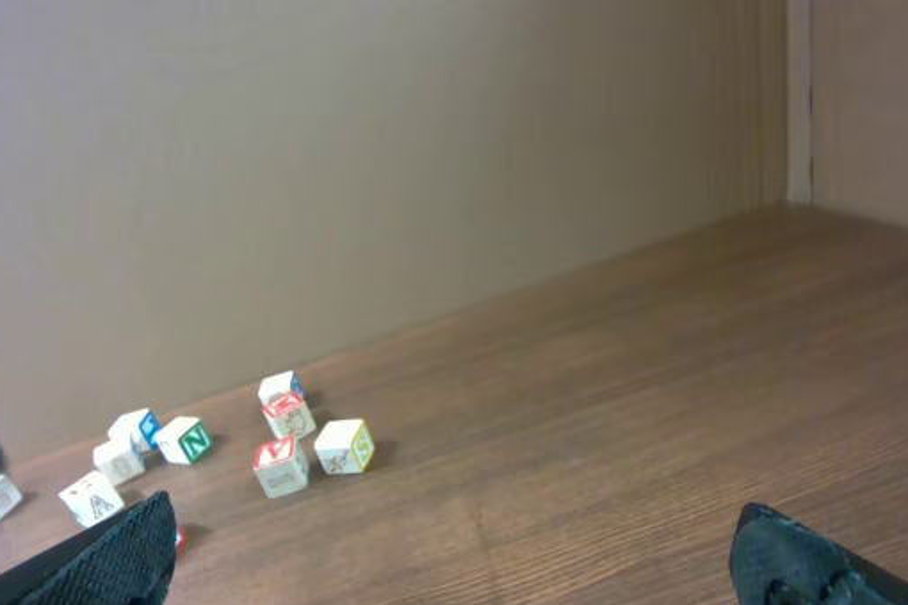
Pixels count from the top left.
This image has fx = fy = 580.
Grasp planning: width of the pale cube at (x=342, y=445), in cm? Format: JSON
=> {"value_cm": 4.2}
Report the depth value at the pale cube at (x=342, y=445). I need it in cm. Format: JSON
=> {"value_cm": 42.3}
